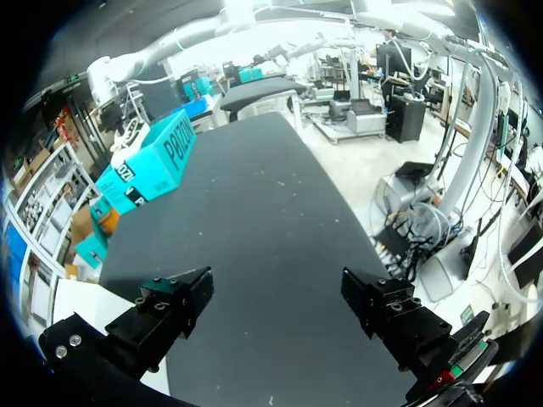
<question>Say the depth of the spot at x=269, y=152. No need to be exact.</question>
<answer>49cm</answer>
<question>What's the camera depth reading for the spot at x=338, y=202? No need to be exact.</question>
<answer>33cm</answer>
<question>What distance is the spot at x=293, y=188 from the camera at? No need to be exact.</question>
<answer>37cm</answer>
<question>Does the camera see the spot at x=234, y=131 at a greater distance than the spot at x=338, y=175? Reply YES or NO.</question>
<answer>NO</answer>
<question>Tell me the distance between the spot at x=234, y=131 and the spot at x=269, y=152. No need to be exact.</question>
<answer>27cm</answer>
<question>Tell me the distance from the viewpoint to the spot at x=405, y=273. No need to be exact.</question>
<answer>72cm</answer>
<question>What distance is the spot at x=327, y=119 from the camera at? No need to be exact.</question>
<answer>210cm</answer>
